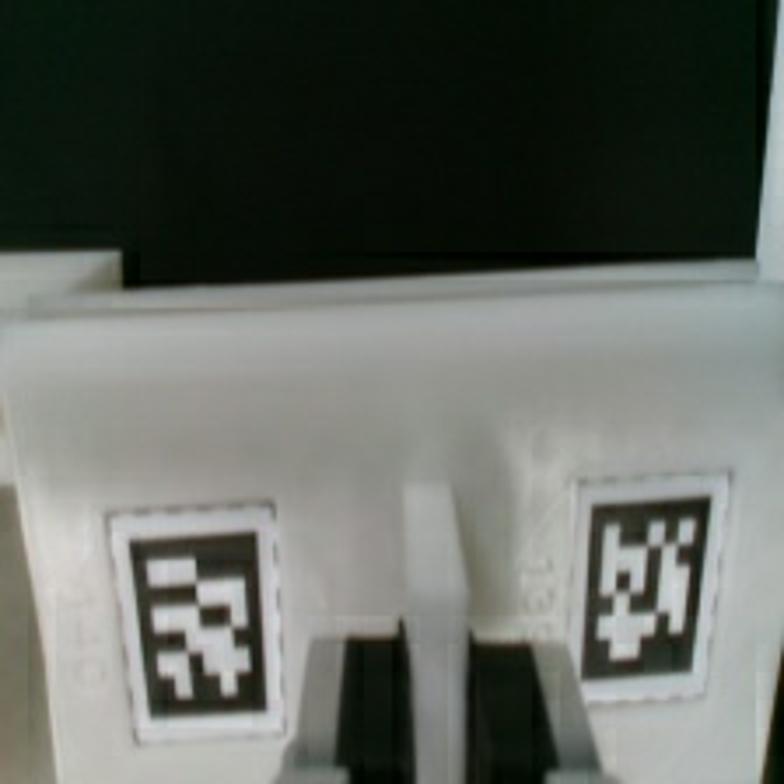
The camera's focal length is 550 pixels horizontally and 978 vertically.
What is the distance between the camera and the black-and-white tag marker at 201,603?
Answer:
In camera coordinates, the black-and-white tag marker at 201,603 has a depth of 11.9 cm.
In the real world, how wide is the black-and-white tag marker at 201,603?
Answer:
In reality, the black-and-white tag marker at 201,603 is 3.3 cm wide.
